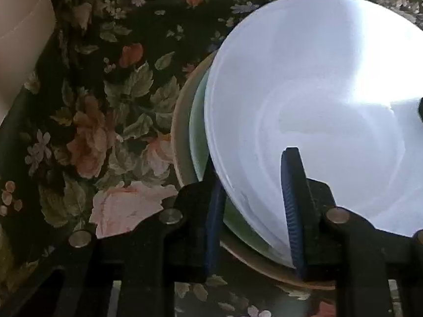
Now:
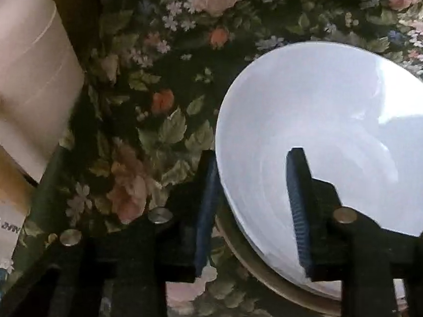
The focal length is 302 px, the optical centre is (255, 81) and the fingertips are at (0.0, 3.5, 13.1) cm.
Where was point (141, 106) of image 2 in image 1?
[109, 58]
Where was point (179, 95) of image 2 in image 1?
[149, 50]
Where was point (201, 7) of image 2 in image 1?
out of view
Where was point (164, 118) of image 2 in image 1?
[131, 71]
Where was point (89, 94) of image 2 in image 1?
[59, 39]
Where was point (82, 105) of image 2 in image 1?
[50, 52]
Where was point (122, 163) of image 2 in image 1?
[85, 114]
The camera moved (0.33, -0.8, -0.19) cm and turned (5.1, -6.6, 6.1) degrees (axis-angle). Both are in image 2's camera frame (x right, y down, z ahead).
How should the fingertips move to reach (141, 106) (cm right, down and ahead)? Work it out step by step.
Same point in image 1: (109, 58)
Lens distortion: too large to triangulate
Estimated depth: about 23.9 cm
Right of the camera: about -9.5 cm
Down from the camera: about 2.1 cm
Offset = (right, down, depth) - fingertips = (-9.5, 2.1, 23.9) - (0.0, 3.5, 13.1) = (-9.5, -1.4, 10.8) cm
Is that point where the fingertips would close? no
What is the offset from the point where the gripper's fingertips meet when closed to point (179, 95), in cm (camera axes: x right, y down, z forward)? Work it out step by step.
Same point in image 1: (149, 50)
Lens distortion: small
Corrected for the turn = (149, 50) rotated by (-5.1, 6.6, -6.1) degrees = (186, 87)
Parallax in y = 87 - 95 = -8 px, too small to triangulate
Estimated depth: about 24.6 cm
Right of the camera = (x - centre x) * depth / focal length = (179 - 255) * 24.6 / 302 = -6.2 cm
Down from the camera = (y - centre y) * depth / focal length = (95 - 81) * 24.6 / 302 = 1.1 cm
Offset = (right, down, depth) - fingertips = (-6.2, 1.1, 24.6) - (0.0, 3.5, 13.1) = (-6.2, -2.4, 11.5) cm
Is that point where the fingertips would close? no
